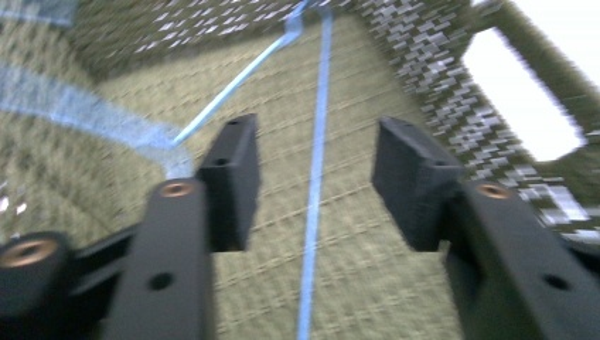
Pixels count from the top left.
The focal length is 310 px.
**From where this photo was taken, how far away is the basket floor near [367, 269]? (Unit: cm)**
20.3 cm

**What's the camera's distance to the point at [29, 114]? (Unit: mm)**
169 mm

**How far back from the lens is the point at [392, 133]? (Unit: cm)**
9.9 cm

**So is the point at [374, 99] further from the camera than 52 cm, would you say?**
no

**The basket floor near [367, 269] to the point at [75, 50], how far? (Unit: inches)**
11.2 in

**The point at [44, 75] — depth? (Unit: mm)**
204 mm

